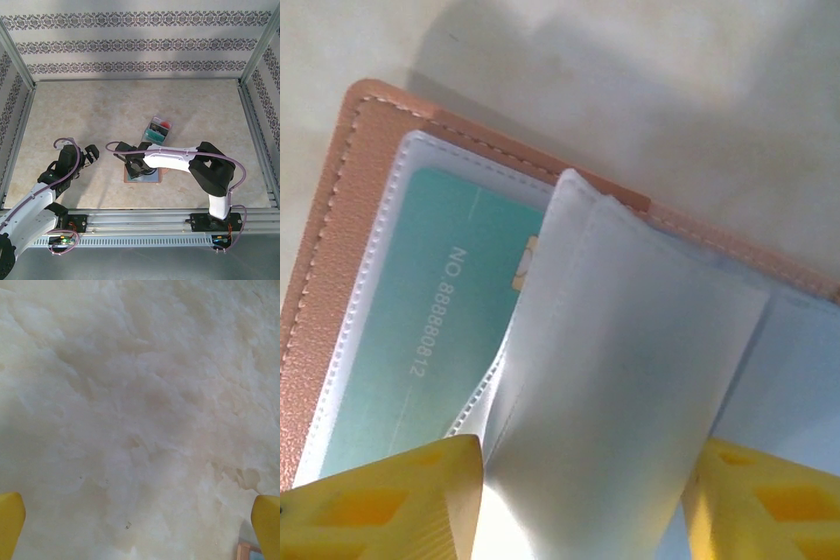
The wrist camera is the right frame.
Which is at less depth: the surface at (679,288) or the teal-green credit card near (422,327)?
surface at (679,288)
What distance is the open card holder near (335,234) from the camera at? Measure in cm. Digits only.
9.3
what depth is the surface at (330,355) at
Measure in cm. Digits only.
9.8
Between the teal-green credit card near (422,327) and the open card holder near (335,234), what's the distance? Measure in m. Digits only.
0.025
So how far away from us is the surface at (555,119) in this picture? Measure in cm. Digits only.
8.9
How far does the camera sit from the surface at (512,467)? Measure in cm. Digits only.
8.7
